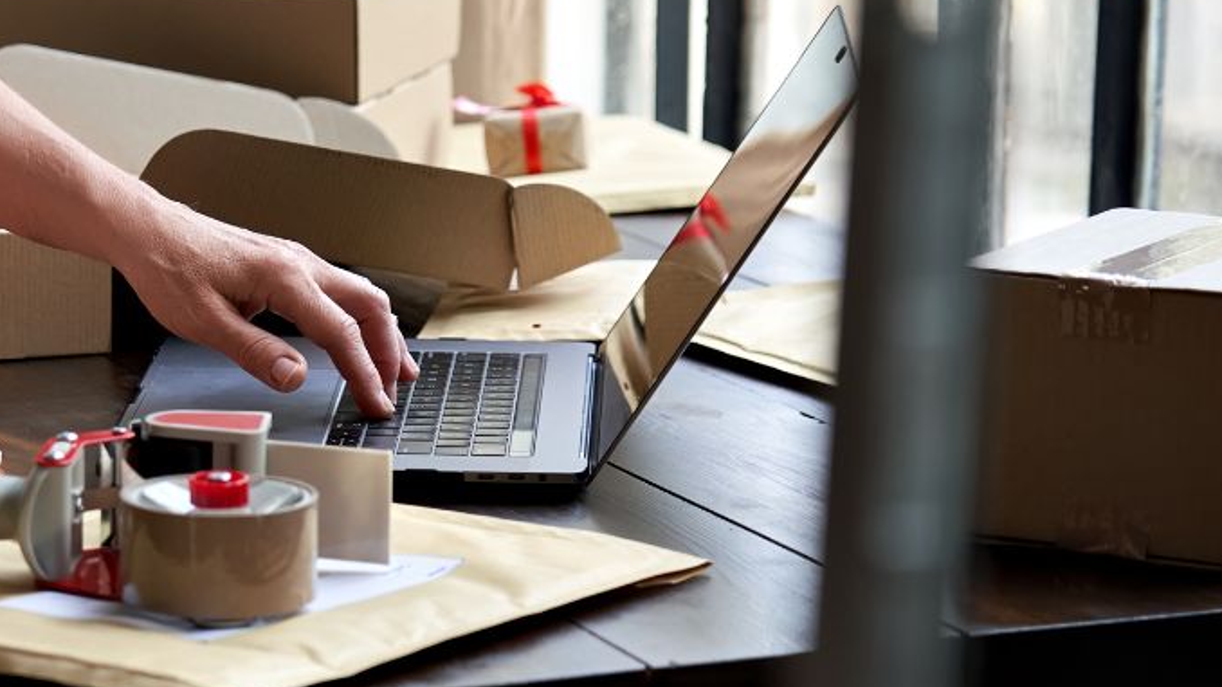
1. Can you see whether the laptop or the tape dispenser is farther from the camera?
laptop
